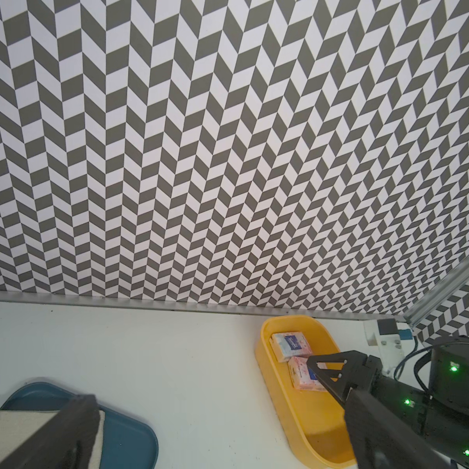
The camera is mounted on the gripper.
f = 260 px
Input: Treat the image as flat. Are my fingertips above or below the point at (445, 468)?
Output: The fingertips appear above the point at (445, 468) in the image.
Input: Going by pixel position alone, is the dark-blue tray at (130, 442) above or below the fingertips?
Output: The dark-blue tray at (130, 442) appears below the fingertips in the image.
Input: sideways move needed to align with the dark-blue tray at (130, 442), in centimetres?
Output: 10.5cm left or so.
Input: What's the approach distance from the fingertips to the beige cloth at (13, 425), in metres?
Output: Estimated 0.144m.
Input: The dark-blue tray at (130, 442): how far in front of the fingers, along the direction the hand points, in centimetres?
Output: Roughly 15.6cm ahead of the tips.
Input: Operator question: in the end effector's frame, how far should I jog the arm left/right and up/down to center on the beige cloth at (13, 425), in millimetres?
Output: It's 250mm left and 268mm down in the gripper's frame.
